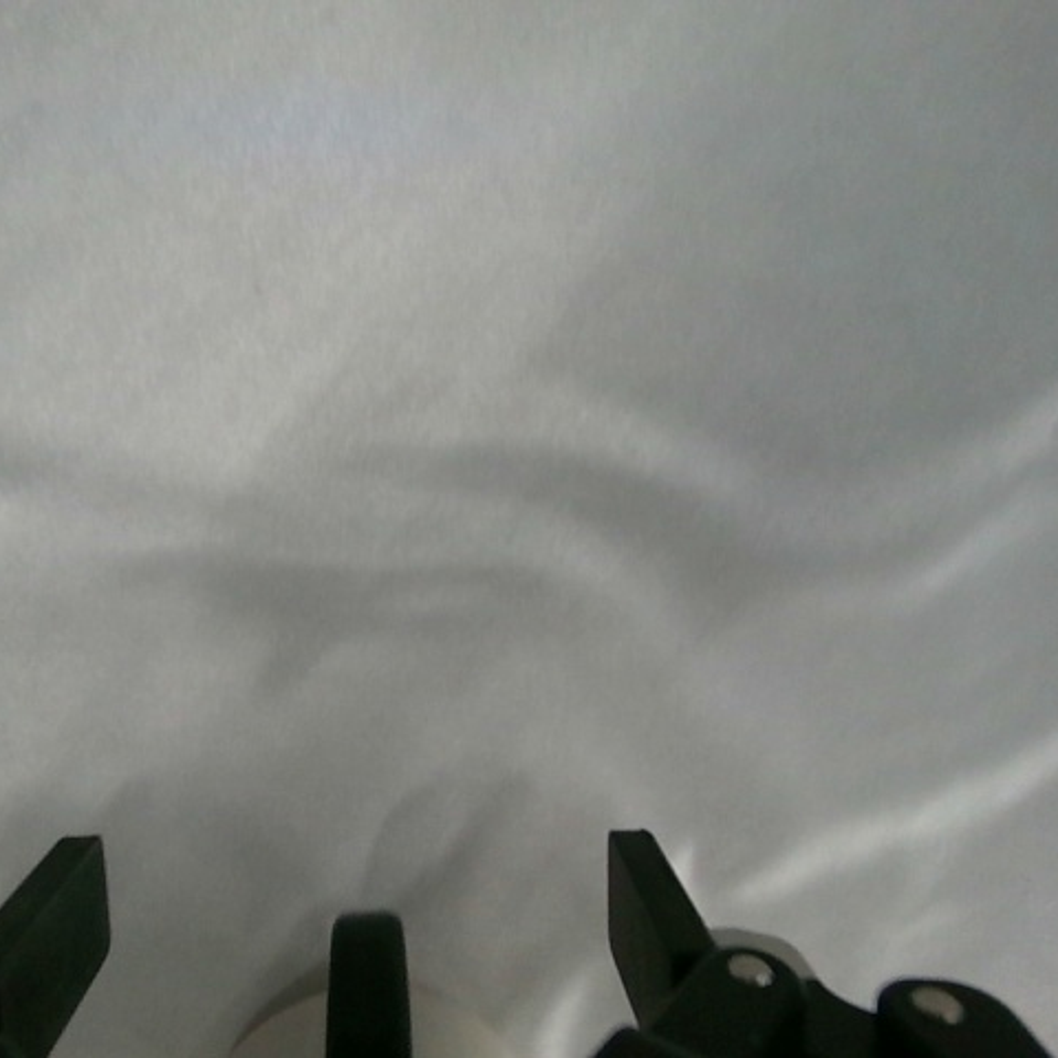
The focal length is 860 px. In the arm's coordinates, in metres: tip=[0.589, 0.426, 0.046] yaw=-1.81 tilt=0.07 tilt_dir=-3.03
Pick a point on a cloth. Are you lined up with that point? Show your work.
Cloth: pixel (338, 457)
Spot straight below the gripper: (365, 739)
Error right in the image ≈ -0.005 m
Error up in the image ≈ 0.070 m
Image right, in the arm's axes = (cos(yaw), sin(yaw)) = (cos(-1.81), sin(-1.81)) = (-0.237, -0.972)
Image up, in the arm's axes = (-sin(yaw), cos(yaw)) = (0.972, -0.237)
Move = error right × image right + error up × image up = -0.005 × (-0.237, -0.972) + 0.070 × (0.972, -0.237) = (0.069, -0.012) m
Goal = tip + move = (0.589, 0.426) + (0.069, -0.012) = (0.658, 0.414) m
Length of the move = √(0.069² + (-0.012)²) = 0.070 m
Lined up (within 0.02 m)? 0.070 ≥ 0.02, so no
